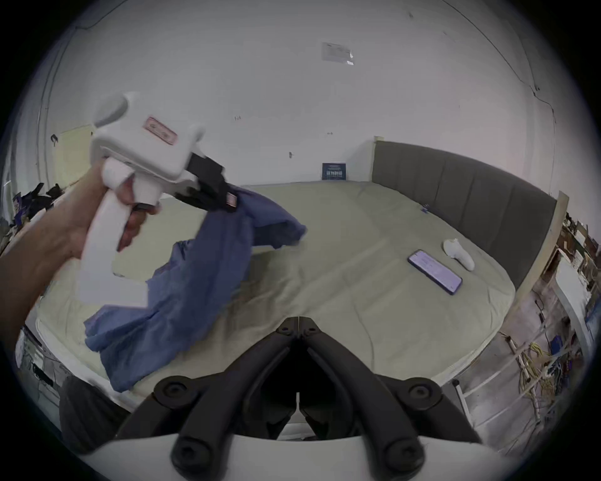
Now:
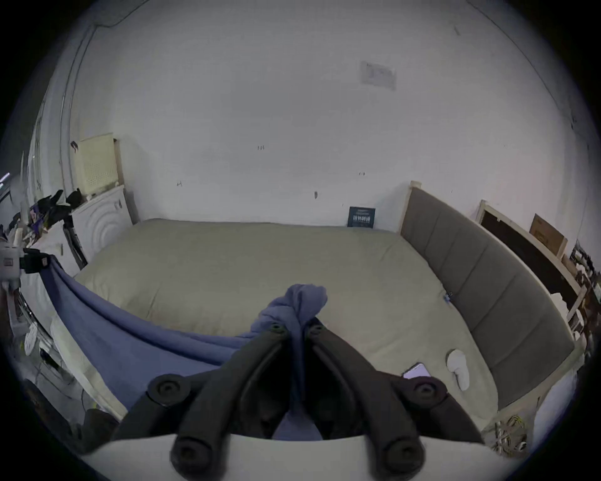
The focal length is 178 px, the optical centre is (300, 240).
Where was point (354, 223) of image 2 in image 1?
[328, 177]
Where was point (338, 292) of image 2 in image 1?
[325, 213]
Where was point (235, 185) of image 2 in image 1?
[214, 155]
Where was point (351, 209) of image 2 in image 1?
[324, 165]
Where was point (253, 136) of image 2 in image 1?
[229, 109]
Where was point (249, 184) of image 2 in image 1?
[227, 152]
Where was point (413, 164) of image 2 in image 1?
[374, 122]
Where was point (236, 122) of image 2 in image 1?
[213, 98]
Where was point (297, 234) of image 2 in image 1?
[277, 189]
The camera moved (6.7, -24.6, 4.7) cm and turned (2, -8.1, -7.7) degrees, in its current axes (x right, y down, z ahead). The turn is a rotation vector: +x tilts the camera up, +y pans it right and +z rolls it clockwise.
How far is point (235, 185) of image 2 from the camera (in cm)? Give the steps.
Same point in image 1: (214, 155)
Lens distortion: too large to triangulate
Depth ≈ 106.0 cm
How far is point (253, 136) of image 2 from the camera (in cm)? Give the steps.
Same point in image 1: (229, 109)
Lens distortion: too large to triangulate
Depth ≈ 91.1 cm
